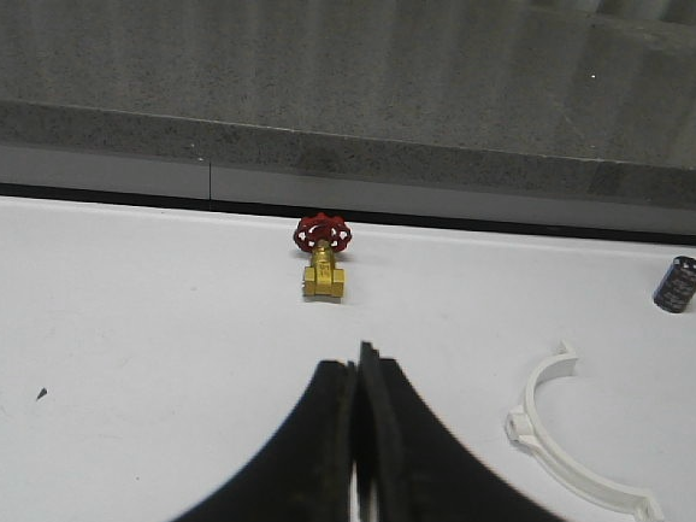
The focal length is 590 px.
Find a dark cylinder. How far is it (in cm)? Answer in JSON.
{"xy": [686, 271], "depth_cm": 52.3}
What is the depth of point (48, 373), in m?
0.403
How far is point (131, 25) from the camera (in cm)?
68.6
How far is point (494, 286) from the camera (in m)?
0.542
